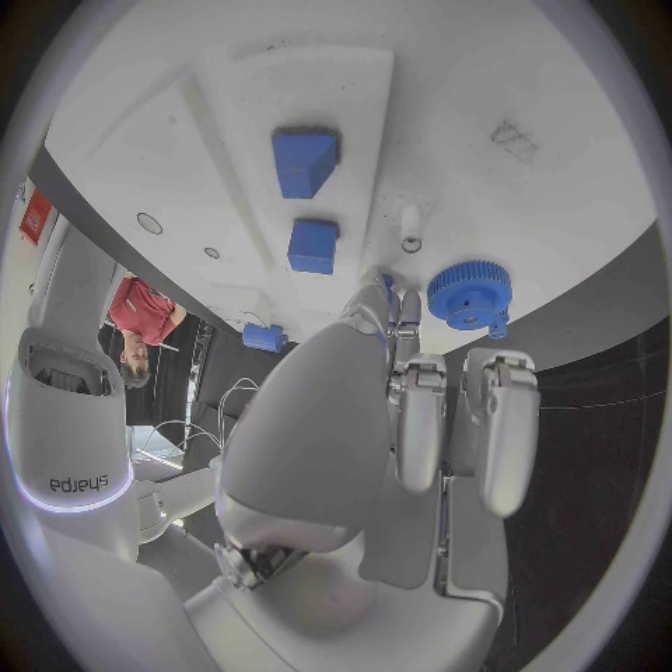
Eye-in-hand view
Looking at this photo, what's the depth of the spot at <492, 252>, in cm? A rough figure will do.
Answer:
~9 centimetres
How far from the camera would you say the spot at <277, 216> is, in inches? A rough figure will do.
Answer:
~3 inches
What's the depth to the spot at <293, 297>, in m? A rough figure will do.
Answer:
~0.19 metres
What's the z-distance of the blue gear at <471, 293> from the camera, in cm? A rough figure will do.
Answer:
~10 centimetres
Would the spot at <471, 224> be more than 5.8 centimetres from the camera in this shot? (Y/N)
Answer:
Y
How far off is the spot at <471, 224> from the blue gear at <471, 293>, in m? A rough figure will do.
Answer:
~0.04 metres
